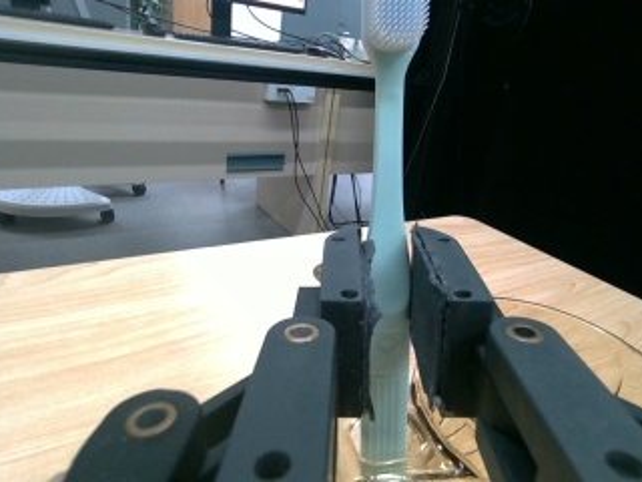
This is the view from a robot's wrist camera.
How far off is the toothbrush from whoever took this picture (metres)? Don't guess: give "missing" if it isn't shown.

0.105 meters

